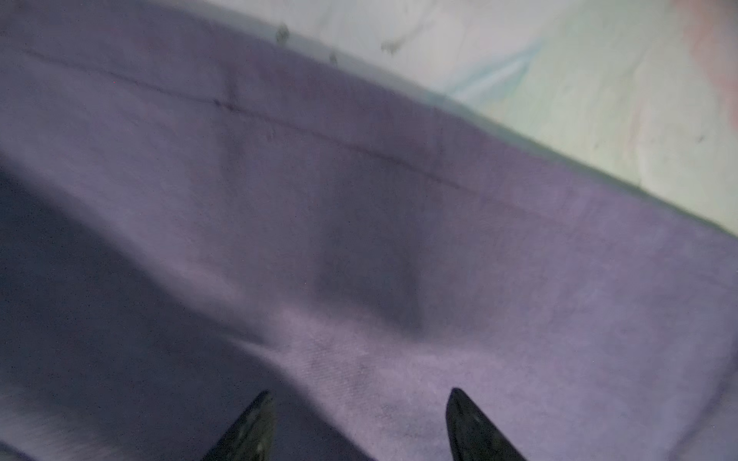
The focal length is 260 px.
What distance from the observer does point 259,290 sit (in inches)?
4.39

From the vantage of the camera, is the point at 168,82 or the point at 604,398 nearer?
the point at 168,82

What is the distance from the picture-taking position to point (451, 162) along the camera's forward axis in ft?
0.34

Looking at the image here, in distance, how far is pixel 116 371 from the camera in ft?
0.38

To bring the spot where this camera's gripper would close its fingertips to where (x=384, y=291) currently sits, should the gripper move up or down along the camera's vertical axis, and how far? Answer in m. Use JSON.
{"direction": "up", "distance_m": 0.029}

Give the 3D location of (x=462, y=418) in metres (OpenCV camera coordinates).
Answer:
(0.031, 0.052, 0.079)

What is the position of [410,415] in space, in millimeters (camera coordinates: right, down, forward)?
(22, 78, 122)

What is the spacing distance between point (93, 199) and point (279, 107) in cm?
8.4

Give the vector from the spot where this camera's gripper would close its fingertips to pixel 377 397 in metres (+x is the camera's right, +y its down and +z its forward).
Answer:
(0.006, 0.018, 0.025)

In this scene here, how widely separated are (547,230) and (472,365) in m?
0.07

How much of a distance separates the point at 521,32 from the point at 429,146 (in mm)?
51

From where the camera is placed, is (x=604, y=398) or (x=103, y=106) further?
(x=604, y=398)

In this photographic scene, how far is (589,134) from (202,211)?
15.9cm

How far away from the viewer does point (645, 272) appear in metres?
0.11

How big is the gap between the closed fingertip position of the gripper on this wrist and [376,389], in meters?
0.03

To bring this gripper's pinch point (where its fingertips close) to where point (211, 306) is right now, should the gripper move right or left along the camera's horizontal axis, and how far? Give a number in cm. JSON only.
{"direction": "left", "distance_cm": 6.6}

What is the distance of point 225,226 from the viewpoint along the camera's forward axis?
0.11 metres

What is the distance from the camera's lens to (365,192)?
0.11 meters

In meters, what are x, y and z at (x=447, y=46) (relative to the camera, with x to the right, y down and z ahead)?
(0.032, -0.069, 0.098)

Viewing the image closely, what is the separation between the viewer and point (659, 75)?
100 millimetres

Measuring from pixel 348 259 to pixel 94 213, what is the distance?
0.10 meters

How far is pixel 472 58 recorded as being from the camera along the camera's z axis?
99 millimetres

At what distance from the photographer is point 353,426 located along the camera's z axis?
12.3 centimetres

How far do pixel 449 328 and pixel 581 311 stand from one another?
0.192 feet
